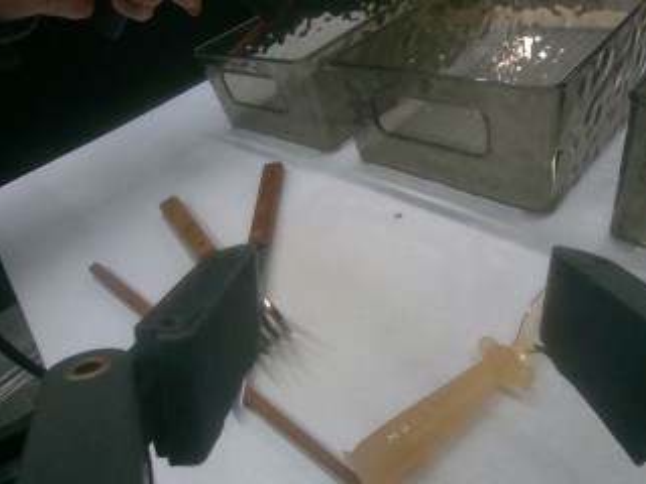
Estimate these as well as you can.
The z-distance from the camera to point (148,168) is 42.6 cm.
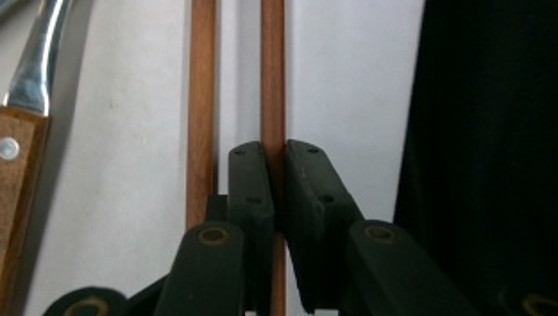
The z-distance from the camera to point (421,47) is 12.1 cm.
